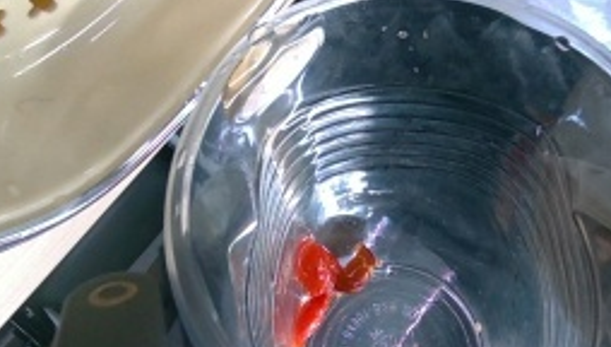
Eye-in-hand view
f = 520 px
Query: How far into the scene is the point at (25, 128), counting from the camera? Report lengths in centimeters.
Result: Somewhere near 10.9 centimeters.
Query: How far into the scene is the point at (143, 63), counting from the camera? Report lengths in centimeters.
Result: Somewhere near 12.1 centimeters.
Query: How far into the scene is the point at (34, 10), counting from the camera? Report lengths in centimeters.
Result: Somewhere near 10.6 centimeters.
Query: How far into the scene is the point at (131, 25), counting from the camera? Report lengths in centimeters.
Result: Somewhere near 12.0 centimeters.
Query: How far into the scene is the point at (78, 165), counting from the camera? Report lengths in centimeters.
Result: Somewhere near 11.3 centimeters.
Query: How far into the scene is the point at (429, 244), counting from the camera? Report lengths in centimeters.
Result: Somewhere near 15.1 centimeters.
